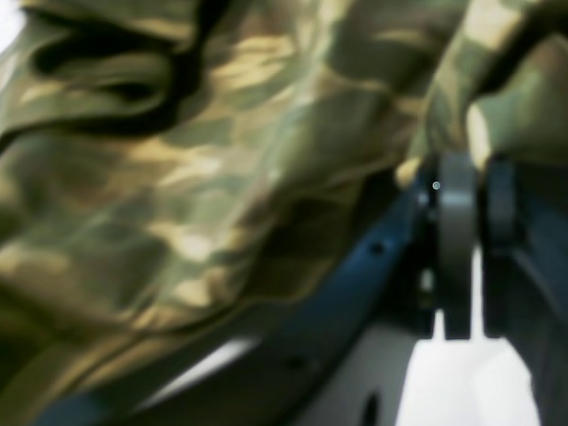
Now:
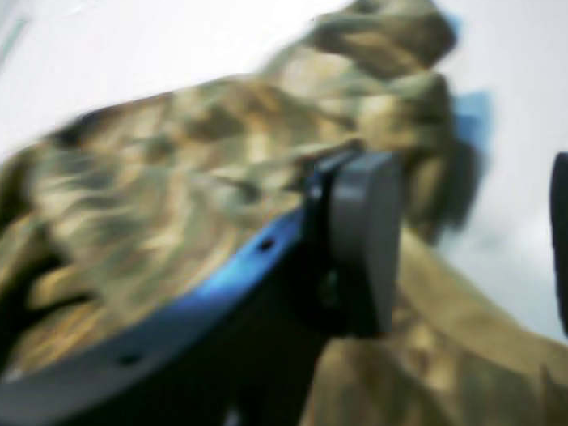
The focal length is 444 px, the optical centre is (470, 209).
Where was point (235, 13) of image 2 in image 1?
out of view
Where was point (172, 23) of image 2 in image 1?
out of view
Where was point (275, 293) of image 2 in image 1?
on the gripper
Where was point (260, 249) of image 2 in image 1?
on the gripper
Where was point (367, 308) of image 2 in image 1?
on the gripper
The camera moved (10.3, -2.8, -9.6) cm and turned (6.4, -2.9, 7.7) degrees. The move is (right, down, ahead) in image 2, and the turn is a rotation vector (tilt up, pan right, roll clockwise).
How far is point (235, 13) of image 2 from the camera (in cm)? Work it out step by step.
In image 1: out of view, so can't triangulate
Depth by eye ≈ 45.1 cm
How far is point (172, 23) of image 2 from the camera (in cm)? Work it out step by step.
In image 1: out of view, so can't triangulate
Depth by eye ≈ 48.7 cm
